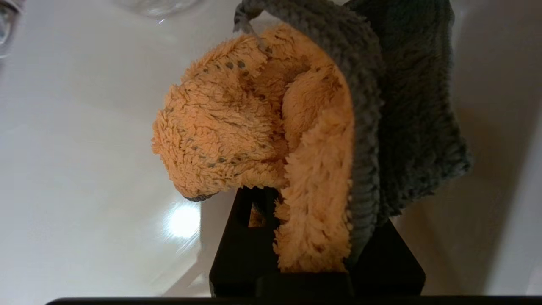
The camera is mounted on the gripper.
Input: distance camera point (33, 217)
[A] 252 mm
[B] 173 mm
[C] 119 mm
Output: B
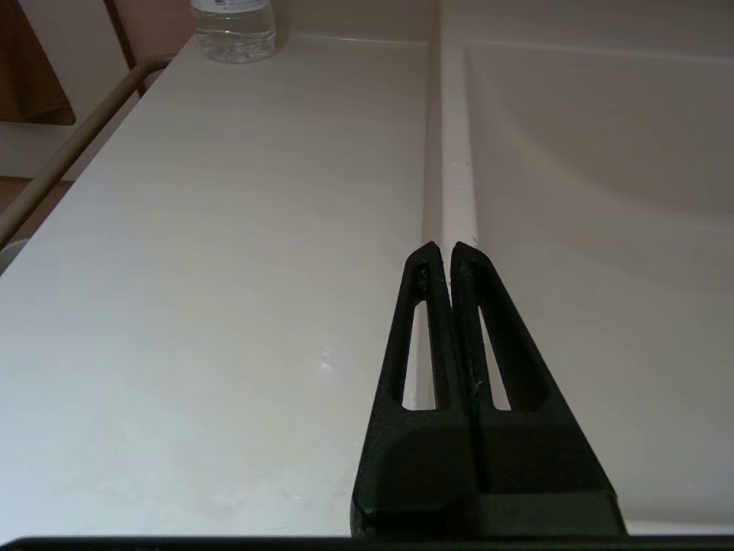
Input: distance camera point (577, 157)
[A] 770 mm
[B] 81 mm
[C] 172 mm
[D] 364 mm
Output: D
